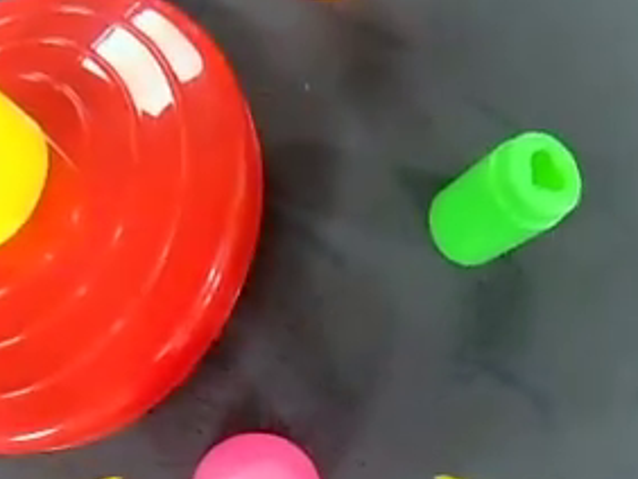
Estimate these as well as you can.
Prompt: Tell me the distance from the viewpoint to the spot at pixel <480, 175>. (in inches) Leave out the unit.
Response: 4.6

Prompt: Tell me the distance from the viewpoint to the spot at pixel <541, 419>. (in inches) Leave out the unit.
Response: 5.6

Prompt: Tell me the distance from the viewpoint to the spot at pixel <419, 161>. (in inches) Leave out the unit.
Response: 6.3

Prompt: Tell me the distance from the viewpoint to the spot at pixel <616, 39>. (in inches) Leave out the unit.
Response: 7.4

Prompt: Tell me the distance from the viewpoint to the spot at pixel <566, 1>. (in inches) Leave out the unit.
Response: 7.5

